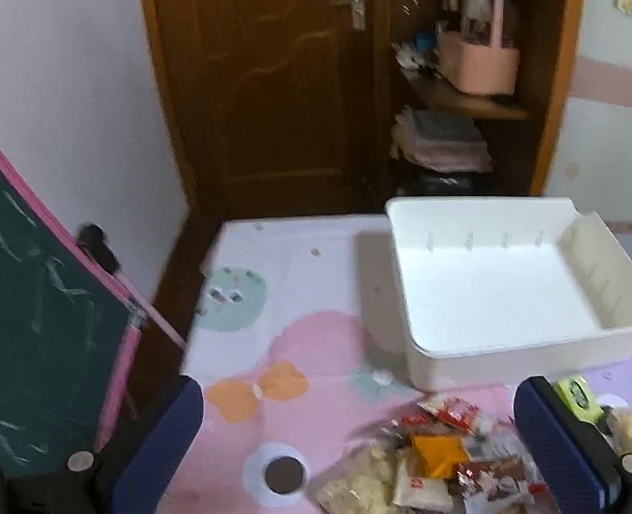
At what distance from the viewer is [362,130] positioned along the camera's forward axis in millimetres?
1550

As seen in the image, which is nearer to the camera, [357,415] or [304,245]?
[357,415]

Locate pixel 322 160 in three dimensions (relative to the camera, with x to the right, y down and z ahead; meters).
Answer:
(0.026, -0.416, 1.647)

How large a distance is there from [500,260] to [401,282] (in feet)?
0.724

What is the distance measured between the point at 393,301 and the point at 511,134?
2.739 ft

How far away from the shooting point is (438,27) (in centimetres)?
119.9

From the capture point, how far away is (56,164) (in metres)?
0.843

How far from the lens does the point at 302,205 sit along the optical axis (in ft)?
5.899

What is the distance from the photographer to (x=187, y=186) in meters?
1.723

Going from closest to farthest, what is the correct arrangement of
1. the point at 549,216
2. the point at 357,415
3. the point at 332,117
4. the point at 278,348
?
the point at 357,415, the point at 278,348, the point at 549,216, the point at 332,117

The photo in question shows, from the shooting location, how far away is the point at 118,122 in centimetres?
114.1

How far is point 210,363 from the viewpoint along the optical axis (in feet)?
1.459

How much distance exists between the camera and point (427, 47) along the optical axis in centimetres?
121.3

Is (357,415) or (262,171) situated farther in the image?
(262,171)

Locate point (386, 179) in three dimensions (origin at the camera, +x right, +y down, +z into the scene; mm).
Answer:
(302, -333, 1638)

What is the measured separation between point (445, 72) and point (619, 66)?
1.741ft

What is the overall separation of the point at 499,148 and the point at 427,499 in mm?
1134

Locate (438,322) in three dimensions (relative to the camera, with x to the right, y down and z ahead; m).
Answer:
(0.150, 0.080, 0.458)

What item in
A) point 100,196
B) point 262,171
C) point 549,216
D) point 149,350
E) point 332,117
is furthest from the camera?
point 262,171

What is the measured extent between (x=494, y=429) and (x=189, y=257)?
1.464 m

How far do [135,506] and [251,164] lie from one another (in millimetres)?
1677

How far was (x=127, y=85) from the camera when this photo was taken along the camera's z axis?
1167mm

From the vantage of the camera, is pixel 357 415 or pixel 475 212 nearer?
pixel 357 415
